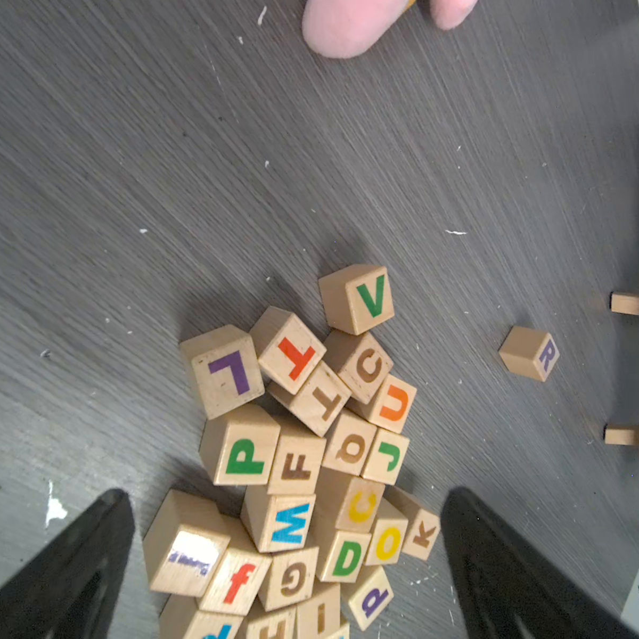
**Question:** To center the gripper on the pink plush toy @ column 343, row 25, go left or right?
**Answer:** right

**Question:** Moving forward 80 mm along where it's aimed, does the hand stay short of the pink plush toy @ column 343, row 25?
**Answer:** yes

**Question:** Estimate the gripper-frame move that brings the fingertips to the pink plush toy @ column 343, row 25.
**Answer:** right: 32 mm, up: 124 mm, forward: 146 mm

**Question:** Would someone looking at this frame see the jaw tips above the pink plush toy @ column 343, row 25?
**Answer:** no

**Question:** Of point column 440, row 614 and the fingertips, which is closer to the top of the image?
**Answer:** the fingertips

